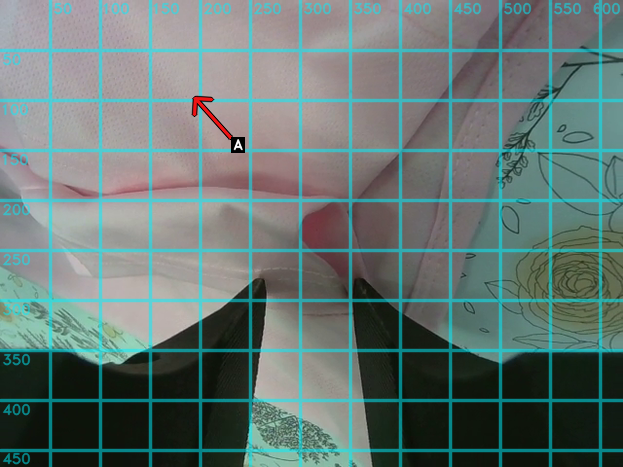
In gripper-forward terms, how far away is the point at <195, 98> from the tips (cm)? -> 4.2 centimetres.
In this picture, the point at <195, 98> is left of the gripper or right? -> Left.
